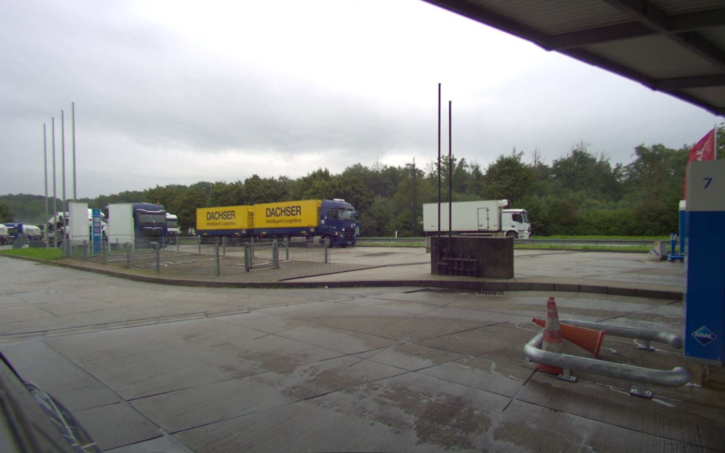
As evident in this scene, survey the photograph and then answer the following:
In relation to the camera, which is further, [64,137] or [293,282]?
[64,137]

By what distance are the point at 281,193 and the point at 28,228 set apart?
162 feet

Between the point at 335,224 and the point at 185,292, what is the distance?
69.9 ft

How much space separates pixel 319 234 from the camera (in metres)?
32.0

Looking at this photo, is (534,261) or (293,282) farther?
(534,261)

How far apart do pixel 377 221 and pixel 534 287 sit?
43.9 m

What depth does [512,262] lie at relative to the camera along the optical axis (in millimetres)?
9758

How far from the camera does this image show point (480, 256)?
32.5ft

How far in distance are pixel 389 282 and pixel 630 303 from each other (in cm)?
495

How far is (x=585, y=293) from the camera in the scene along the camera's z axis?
817 centimetres

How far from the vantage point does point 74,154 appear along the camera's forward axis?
2524 centimetres

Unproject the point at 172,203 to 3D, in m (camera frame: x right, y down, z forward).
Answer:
(-36.58, -4.19, 74.79)

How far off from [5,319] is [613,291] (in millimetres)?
11746

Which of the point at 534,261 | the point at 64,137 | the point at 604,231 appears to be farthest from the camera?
the point at 604,231

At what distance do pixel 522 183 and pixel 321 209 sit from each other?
79.1 ft

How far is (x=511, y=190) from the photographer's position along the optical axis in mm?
42083

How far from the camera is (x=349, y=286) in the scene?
9.47m

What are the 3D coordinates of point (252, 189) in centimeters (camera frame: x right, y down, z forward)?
(-1693, -566, 6085)

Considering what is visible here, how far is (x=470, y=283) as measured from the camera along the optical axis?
925cm

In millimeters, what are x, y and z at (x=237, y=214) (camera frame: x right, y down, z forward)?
(-11764, -989, 37023)

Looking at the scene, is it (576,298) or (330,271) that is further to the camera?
(330,271)

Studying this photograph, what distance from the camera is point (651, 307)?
678 centimetres

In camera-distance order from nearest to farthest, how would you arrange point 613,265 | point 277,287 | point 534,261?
point 277,287
point 613,265
point 534,261
